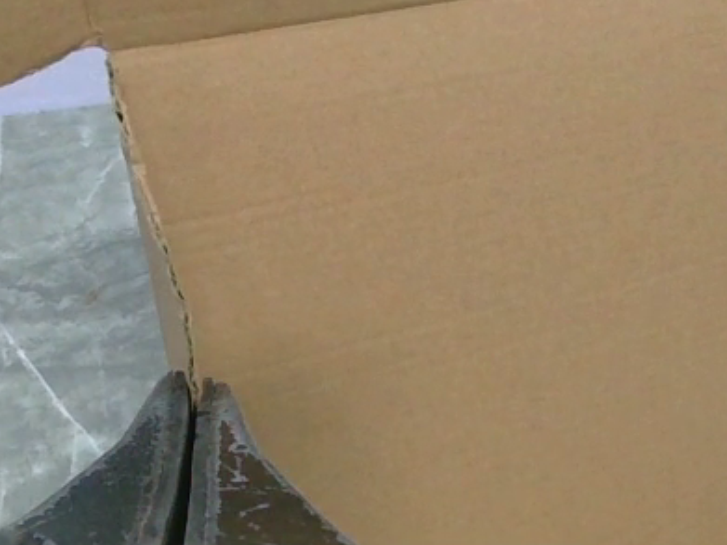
Please tell me the depth of the point at (357, 15) as seen from the camera. Report lengths in inches. Answer in a sentence. Answer: The range from the camera to the point at (357, 15) is 7.5 in.
Checking: how far is the point at (657, 90) from my camera right now? Report lengths in inches. Answer in a sentence. Answer: The point at (657, 90) sits 9.2 in from the camera.
Along the viewing direction, how far away is the point at (549, 119)? Report lengths in inches. Answer in a sentence. Answer: Seen from the camera, the point at (549, 119) lies at a depth of 8.6 in.
